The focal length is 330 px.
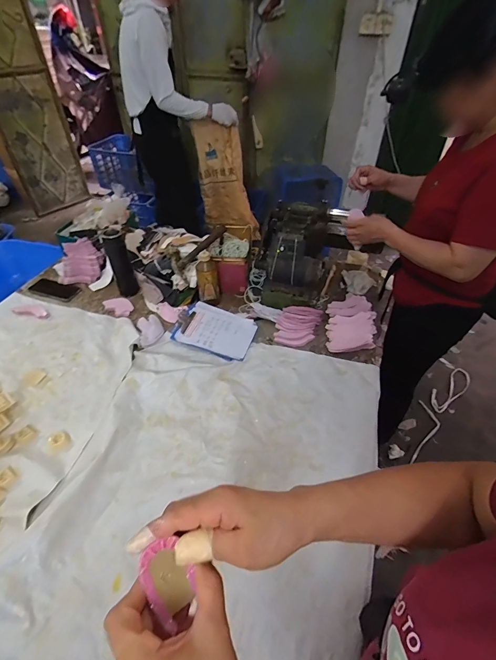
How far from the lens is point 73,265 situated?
1155 millimetres

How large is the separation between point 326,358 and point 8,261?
1.513 meters

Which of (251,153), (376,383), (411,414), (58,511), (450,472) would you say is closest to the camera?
(450,472)

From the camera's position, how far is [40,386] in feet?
2.771

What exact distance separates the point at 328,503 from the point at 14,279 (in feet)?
5.814

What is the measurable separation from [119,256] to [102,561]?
812mm

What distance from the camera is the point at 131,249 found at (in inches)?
46.60

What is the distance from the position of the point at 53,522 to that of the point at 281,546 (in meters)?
0.548

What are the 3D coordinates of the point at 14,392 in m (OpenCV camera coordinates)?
(-0.592, 0.158, 0.829)

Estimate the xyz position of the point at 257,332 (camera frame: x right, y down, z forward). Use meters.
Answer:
(0.029, 0.007, 0.989)

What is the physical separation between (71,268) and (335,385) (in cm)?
97.0

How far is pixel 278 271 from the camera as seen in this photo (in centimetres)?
98.8

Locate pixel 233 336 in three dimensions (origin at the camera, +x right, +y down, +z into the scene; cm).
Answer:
(-4.4, 1.8, 96.3)

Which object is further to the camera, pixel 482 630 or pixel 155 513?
pixel 155 513

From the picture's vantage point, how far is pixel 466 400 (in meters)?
1.600

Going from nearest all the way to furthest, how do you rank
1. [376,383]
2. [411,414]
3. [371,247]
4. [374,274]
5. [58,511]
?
[58,511]
[376,383]
[371,247]
[374,274]
[411,414]

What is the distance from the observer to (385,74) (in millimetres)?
1665

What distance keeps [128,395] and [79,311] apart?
41.6cm

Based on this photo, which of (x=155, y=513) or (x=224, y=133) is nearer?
(x=155, y=513)

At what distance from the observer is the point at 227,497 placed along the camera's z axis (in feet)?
0.883

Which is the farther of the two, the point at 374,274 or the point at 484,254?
the point at 374,274

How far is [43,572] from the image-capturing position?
557 mm

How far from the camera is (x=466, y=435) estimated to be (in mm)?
1472
